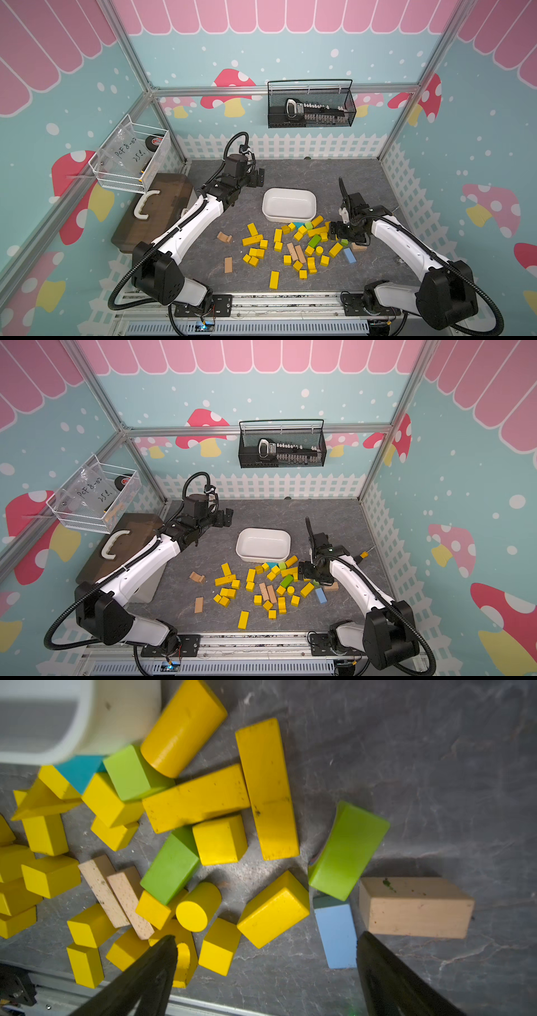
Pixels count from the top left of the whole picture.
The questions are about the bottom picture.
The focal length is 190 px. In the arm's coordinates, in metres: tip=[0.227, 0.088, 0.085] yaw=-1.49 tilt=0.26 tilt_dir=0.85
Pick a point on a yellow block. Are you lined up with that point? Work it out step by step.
Yellow block: pixel (273, 909)
Spot straight below the gripper: (277, 893)
Gap right in the picture ≈ -0.003 m
Gap up in the picture ≈ -0.014 m
Picture right, in the arm's axes = (cos(yaw), sin(yaw)) = (cos(-1.49), sin(-1.49)) = (0.081, -0.997)
Picture up, in the arm's axes = (-sin(yaw), cos(yaw)) = (0.997, 0.081)
Move = gap right * picture right + gap up * picture up = -0.003 * (0.081, -0.997) + (-0.014) * (0.997, 0.081) = (-0.014, 0.002) m
Goal = tip + move = (0.227, 0.088) + (-0.014, 0.002) = (0.213, 0.090) m
Length of the move = sqrt((-0.014)^2 + 0.002^2) = 0.014 m
Lined up (within 0.02 m)? 0.014 < 0.02, so yes
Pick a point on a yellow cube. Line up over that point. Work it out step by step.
Yellow cube: pixel (218, 947)
Spot straight below the gripper: (277, 893)
Gap right in the picture ≈ -0.052 m
Gap up in the picture ≈ -0.057 m
Picture right, in the arm's axes = (cos(yaw), sin(yaw)) = (cos(-1.49), sin(-1.49)) = (0.081, -0.997)
Picture up, in the arm's axes = (-sin(yaw), cos(yaw)) = (0.997, 0.081)
Move = gap right * picture right + gap up * picture up = -0.052 * (0.081, -0.997) + (-0.057) * (0.997, 0.081) = (-0.061, 0.047) m
Goal = tip + move = (0.227, 0.088) + (-0.061, 0.047) = (0.166, 0.135) m
Length of the move = sqrt((-0.061)^2 + 0.047^2) = 0.077 m
Lined up before the move (within 0.02 m)? 0.077 >= 0.02, so no
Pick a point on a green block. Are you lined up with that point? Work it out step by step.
Green block: pixel (349, 851)
Spot straight below the gripper: (277, 893)
Gap right in the picture ≈ 0.047 m
Gap up in the picture ≈ 0.035 m
Picture right, in the arm's axes = (cos(yaw), sin(yaw)) = (cos(-1.49), sin(-1.49)) = (0.081, -0.997)
Picture up, in the arm's axes = (-sin(yaw), cos(yaw)) = (0.997, 0.081)
Move = gap right * picture right + gap up * picture up = 0.047 * (0.081, -0.997) + 0.035 * (0.997, 0.081) = (0.039, -0.044) m
Goal = tip + move = (0.227, 0.088) + (0.039, -0.044) = (0.266, 0.044) m
Length of the move = sqrt(0.039^2 + (-0.044)^2) = 0.059 m
Lined up (within 0.02 m)? 0.059 >= 0.02, so no
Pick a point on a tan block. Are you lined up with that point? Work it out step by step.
Tan block: pixel (415, 907)
Spot straight below the gripper: (277, 893)
Gap right in the picture ≈ 0.094 m
Gap up in the picture ≈ 0.002 m
Picture right, in the arm's axes = (cos(yaw), sin(yaw)) = (cos(-1.49), sin(-1.49)) = (0.081, -0.997)
Picture up, in the arm's axes = (-sin(yaw), cos(yaw)) = (0.997, 0.081)
Move = gap right * picture right + gap up * picture up = 0.094 * (0.081, -0.997) + 0.002 * (0.997, 0.081) = (0.010, -0.094) m
Goal = tip + move = (0.227, 0.088) + (0.010, -0.094) = (0.237, -0.006) m
Length of the move = sqrt(0.010^2 + (-0.094)^2) = 0.095 m
Lined up (within 0.02 m)? 0.095 >= 0.02, so no
